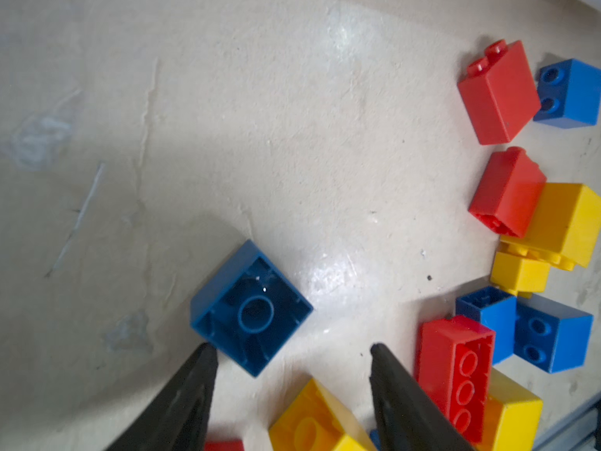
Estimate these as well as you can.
Which direction on screen, down or up, brings the yellow brick near (560,241) to the blue lego near (249,309)?
A: down
B: up
A
In image coordinates, is the end effector's position left of the yellow brick near (560,241)?
A: Yes
B: No
A
Select left or right: which side of the blue lego near (249,309) is the hand on in the photo?
A: left
B: right
B
Left or right: which lateral move takes the gripper toward the blue brick near (552,327)?
A: left
B: right
B
Depth from the camera, the blue lego near (249,309) as reference: is the yellow brick near (560,241) farther or closer?
A: farther
B: closer
A
Picture-wise, is the yellow brick near (560,241) up or down from the blue brick near (552,327)?
A: up
B: down
A
Does pushing the gripper 2 cm ahead make its fingertips overshoot the blue brick near (552,327)?
A: Yes
B: No
B
